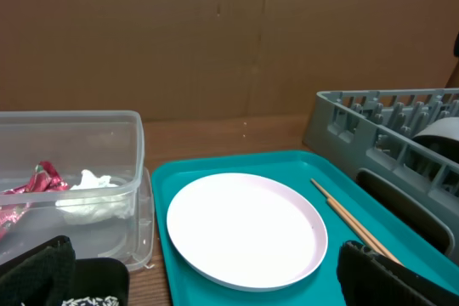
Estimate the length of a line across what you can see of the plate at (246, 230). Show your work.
Real span ≈ 18.2 cm
Opposite edges: (168, 232), (326, 232)
Span in the image = 326 - 168 = 158 px
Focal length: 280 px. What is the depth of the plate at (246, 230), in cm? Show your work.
Distance from the camera = focal length * real span / span in the image = 280 * 18.2 / 158 = 32.3 cm
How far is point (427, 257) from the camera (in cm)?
31.7
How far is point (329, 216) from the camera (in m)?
0.375
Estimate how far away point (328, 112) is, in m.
0.512
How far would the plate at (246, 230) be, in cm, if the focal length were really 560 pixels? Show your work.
Distance from the camera = focal length * real span / span in the image = 560 * 18.2 / 158 = 64.5 cm
